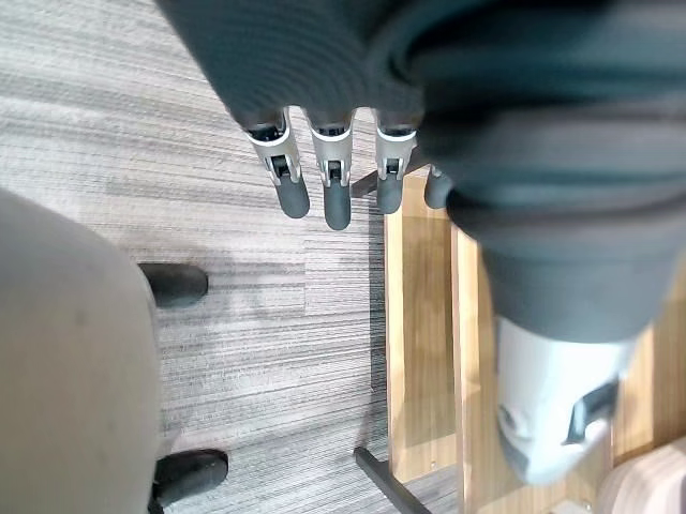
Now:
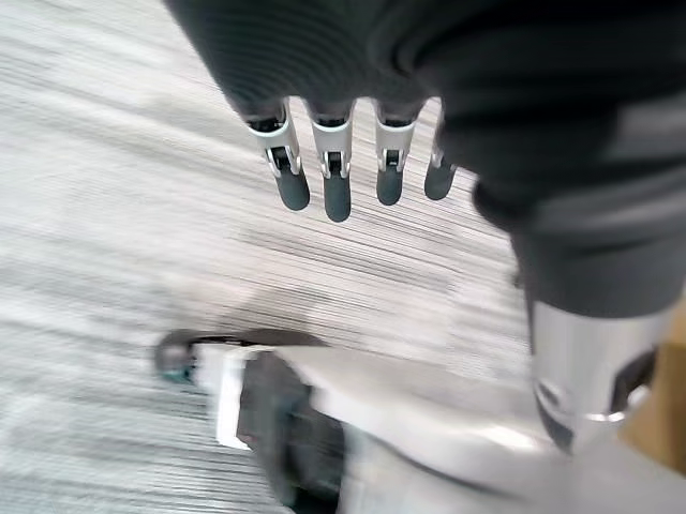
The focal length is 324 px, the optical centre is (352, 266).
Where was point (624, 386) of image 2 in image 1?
on the gripper
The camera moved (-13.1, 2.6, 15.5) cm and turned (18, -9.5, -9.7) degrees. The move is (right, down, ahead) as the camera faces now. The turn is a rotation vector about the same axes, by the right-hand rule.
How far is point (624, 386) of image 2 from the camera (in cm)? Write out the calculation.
In image 1: it moves with the camera, so can't triangulate
Estimated depth: about 7.2 cm
